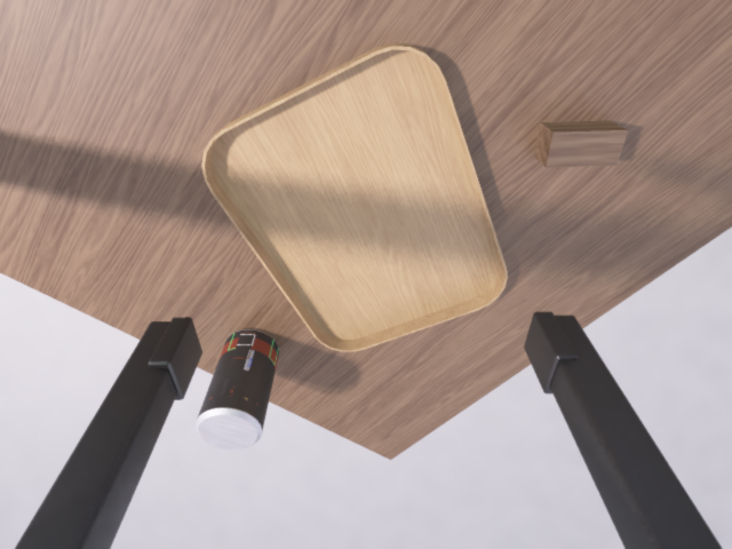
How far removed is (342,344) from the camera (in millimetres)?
508

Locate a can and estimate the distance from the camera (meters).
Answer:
[239,391], 0.428 meters

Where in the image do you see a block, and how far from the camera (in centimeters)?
(580,143), 35.7 centimeters

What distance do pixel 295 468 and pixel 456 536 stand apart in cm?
111.9

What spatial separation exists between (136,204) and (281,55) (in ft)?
0.668

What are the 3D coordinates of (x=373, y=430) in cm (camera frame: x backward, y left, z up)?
(-62.3, -1.1, -23.0)

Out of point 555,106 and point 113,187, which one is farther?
point 113,187

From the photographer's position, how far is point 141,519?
227.2 cm

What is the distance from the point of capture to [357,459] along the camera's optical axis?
1.985 meters

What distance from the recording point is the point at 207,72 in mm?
350

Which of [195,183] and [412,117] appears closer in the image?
[412,117]

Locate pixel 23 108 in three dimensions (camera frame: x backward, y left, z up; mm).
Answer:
(-363, 294, 143)

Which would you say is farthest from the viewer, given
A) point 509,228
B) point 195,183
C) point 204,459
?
point 204,459

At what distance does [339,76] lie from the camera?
1.148ft

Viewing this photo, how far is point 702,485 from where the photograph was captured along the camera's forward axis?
7.091 feet

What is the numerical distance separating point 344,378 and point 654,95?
446 mm

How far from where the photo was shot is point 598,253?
1.493 feet

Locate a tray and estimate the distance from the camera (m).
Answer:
(361,200), 0.413 m

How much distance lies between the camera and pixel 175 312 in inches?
19.39

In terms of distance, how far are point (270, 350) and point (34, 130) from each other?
30.7 cm
